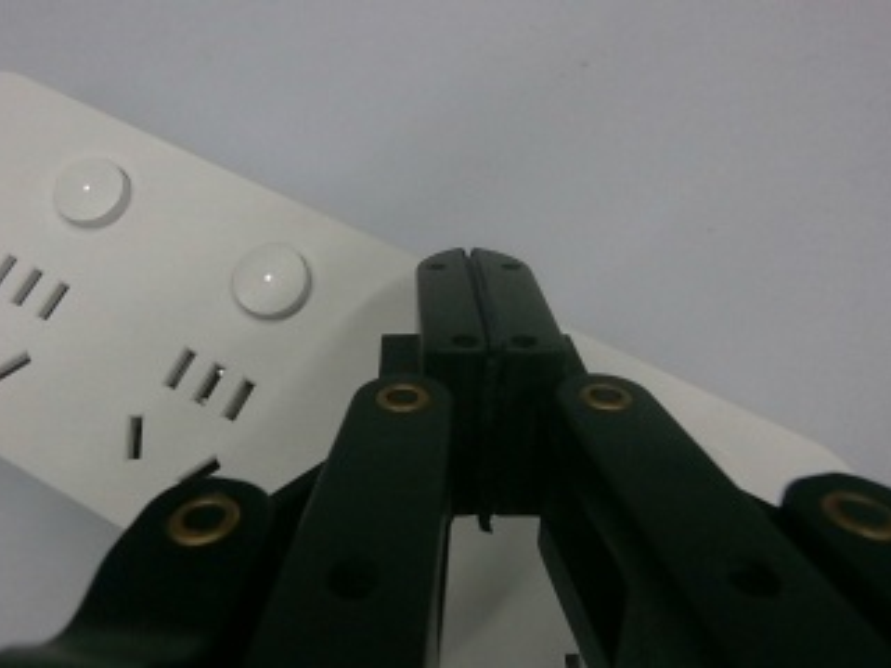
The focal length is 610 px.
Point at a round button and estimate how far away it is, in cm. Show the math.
Position in the image: (271, 274)
Opposite edges: (246, 306), (300, 253)
Size in the image = sqrt((300 - 246)^2 + (306 - 253)^2) = 76 px
True size: about 1.4 cm
Depth = focal length * true size / size in the image = 610 * 1.4 / 76 = 11.2 cm
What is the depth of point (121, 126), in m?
0.127
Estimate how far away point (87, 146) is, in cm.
12.6
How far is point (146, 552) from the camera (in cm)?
5.7
